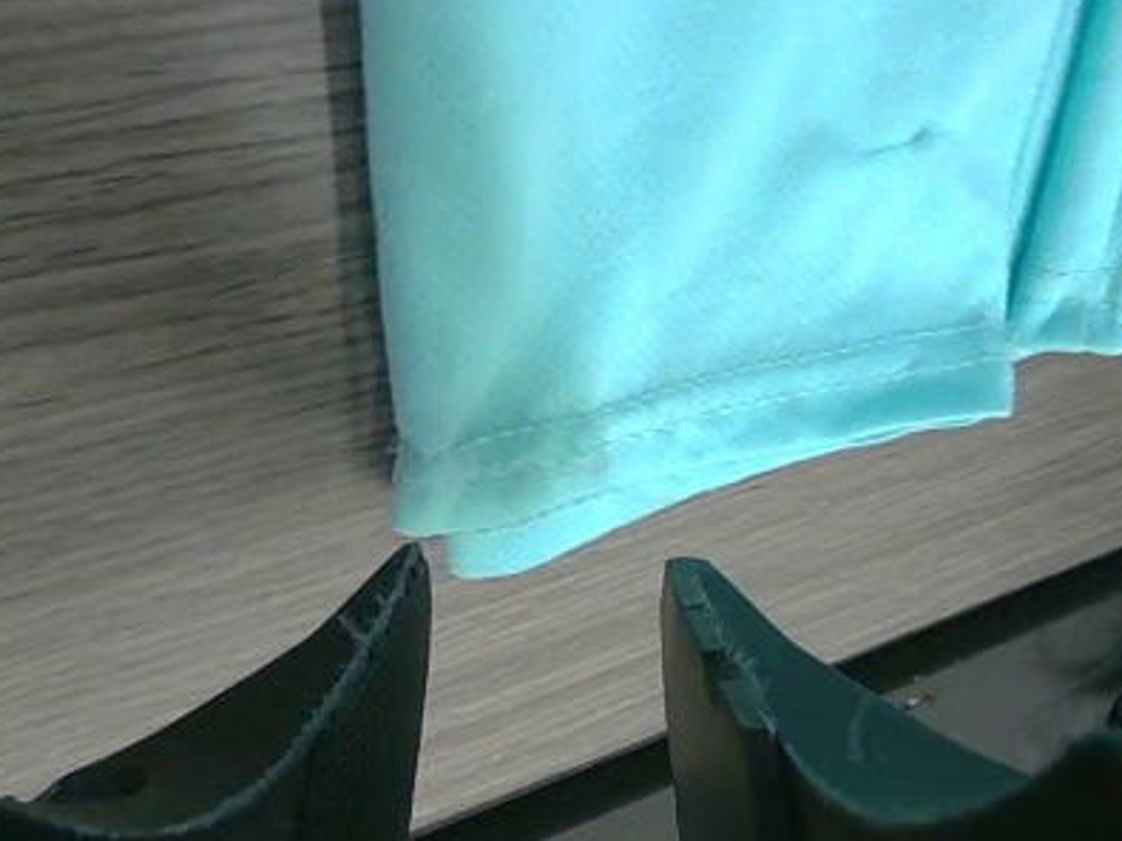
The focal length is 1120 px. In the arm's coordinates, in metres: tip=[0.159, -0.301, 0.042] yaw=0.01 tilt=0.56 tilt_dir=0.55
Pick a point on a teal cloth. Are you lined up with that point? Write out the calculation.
Teal cloth: pixel (810, 89)
Spot straight below the gripper: (490, 505)
Error right in the image ≈ 0.054 m
Error up in the image ≈ 0.051 m
Image right, in the arm's axes = (cos(yaw), sin(yaw)) = (cos(0.01), sin(0.01)) = (1.000, 0.010)
Image up, in the arm's axes = (-sin(yaw), cos(yaw)) = (-0.010, 1.000)
Move = error right × image right + error up × image up = 0.054 × (1.000, 0.010) + 0.051 × (-0.010, 1.000) = (0.053, 0.052) m
Target = tip + move = (0.159, -0.301) + (0.053, 0.052) = (0.212, -0.249) m
Length of the move = √(0.053² + 0.052²) = 0.074 m
Lined up (within 0.02 m)? 0.074 ≥ 0.02, so no
